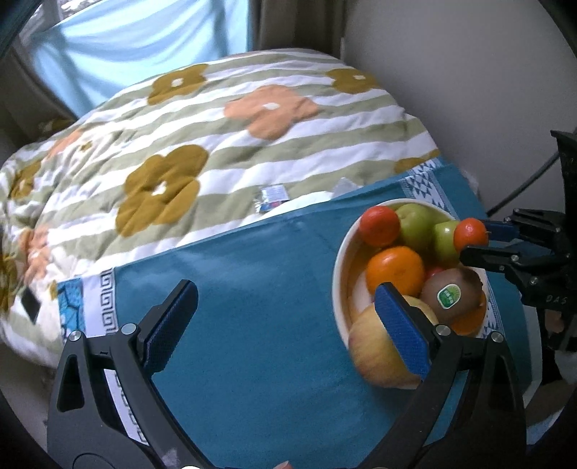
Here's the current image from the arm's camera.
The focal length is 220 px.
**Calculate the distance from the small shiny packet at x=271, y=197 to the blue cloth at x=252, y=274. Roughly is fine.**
about 0.28 metres

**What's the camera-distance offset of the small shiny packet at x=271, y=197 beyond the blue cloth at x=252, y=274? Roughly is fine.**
about 0.27 metres

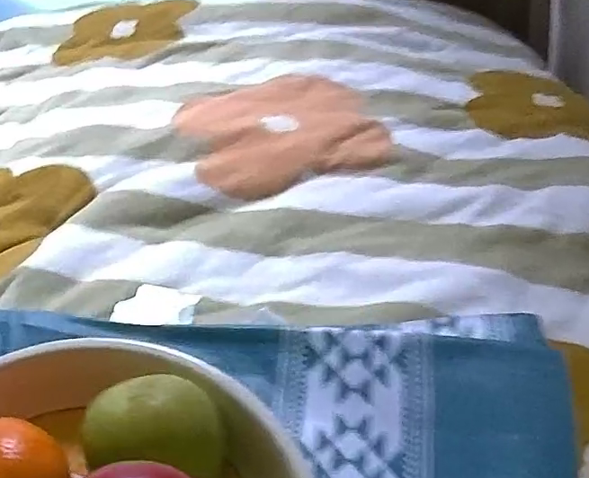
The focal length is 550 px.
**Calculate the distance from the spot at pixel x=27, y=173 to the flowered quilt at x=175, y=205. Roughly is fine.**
about 0.22 metres

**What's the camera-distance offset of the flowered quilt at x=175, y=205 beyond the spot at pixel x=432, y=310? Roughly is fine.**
about 0.13 metres

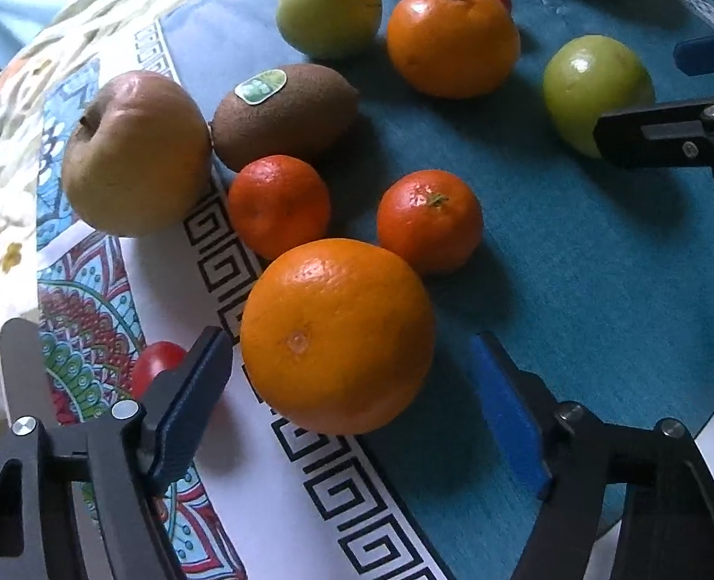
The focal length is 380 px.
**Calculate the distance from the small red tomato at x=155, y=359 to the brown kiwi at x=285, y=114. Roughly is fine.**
about 0.10 metres

